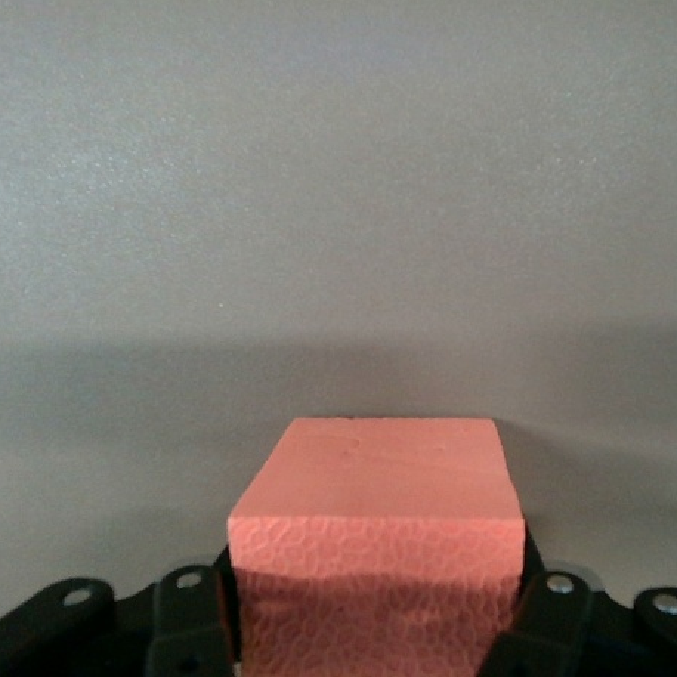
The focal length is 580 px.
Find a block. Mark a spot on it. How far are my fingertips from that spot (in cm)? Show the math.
Where the fingertips would meet: at (389, 545), depth ≈ 16.4 cm
Block: at (377, 529), depth ≈ 11.7 cm
Forward = object depth - fingertip depth = 11.7 - 16.4 = -4.7 cm
Right of the fingertips ≈ 0.0 cm
Down from the fingertips ≈ -2.1 cm
Total distance = sqrt(forward^2 + right^2 + down^2) = sqrt((-4.7)^2 + 0.0^2 + (-2.1)^2) = 5.1 cm
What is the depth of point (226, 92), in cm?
16.0
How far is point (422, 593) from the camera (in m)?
0.120
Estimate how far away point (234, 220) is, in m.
0.164
